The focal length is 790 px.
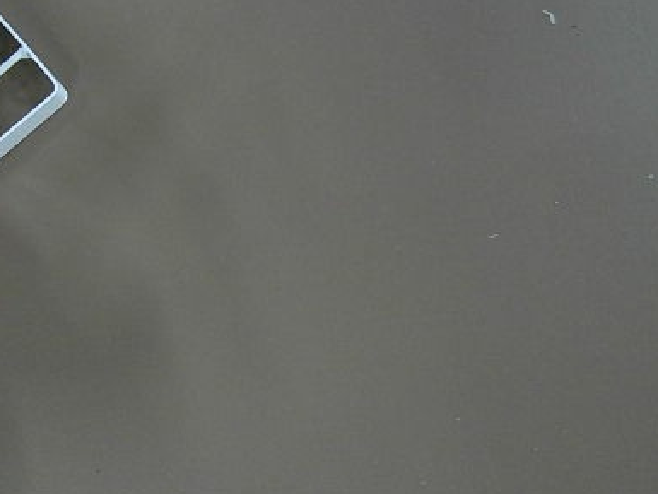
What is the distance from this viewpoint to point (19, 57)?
0.366 metres

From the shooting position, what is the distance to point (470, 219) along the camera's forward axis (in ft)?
1.207

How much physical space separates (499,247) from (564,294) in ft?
0.115

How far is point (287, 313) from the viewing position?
36.6cm

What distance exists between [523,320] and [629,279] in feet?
0.164

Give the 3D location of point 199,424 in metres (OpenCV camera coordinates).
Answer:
(-0.059, 0.081, 0.363)

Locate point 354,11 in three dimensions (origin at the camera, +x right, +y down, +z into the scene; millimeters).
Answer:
(12, -112, 376)

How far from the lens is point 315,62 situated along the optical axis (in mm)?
374

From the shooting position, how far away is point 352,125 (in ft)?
1.220

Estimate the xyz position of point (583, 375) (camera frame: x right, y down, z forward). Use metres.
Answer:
(0.111, 0.056, 0.362)

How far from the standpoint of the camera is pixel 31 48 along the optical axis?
0.376 metres

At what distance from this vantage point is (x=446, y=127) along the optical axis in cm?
37.1

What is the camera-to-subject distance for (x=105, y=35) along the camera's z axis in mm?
377

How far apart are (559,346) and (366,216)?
0.336 feet

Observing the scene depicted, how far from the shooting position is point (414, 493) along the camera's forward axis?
35.9 cm

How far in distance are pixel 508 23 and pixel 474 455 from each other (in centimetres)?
19.8

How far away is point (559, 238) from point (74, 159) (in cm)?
22.9

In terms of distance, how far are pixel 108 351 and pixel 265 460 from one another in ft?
0.288
